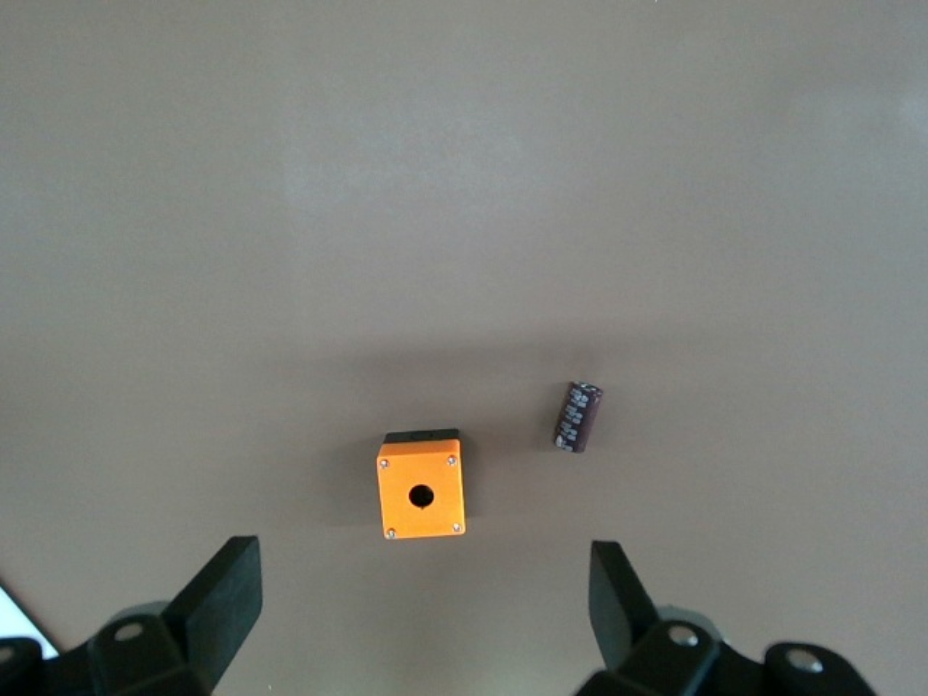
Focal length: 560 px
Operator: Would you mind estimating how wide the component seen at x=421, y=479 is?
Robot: Best guess: 72 millimeters.
